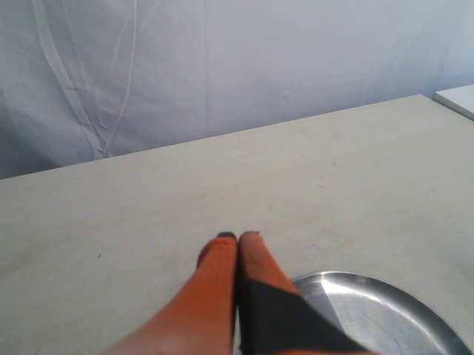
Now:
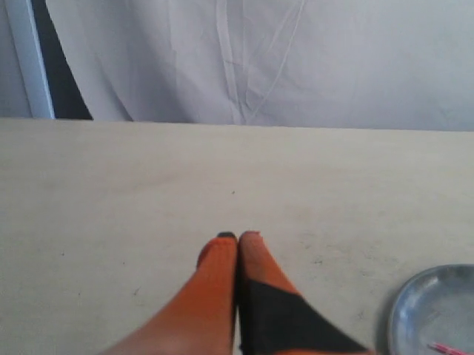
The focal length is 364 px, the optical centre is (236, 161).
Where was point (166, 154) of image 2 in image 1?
[16, 223]
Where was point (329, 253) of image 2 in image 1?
hidden
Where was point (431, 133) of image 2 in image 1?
[277, 126]
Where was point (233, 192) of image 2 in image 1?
[100, 253]
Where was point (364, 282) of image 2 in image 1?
hidden
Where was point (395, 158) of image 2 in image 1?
[249, 164]
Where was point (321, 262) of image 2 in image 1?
hidden
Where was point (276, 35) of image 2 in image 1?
[115, 55]
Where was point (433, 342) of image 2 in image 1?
out of view
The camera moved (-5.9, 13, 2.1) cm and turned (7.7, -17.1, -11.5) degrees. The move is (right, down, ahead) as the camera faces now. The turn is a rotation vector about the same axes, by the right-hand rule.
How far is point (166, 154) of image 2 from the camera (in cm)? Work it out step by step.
Match in image 1: (16, 223)
Lens distortion: small
Without the rotation = (16, 223) rotated by (-7.7, 17.1, 11.5) degrees = (130, 233)
Parallax in y = 233 - 154 = 79 px
Pixels from centre = 233 - 161 = 72 px
Depth = (focal length × move down - pixels from centre × move ahead) / parallax = (364 × 13 - 72 × 2.1) / 79 = (4732 - 151.2) / 79 = 4580.8 / 79 = 58.0 cm
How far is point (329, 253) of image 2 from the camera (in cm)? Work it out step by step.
Match in image 1: hidden, so can't triangulate
Estimated depth ≈ 42.2 cm
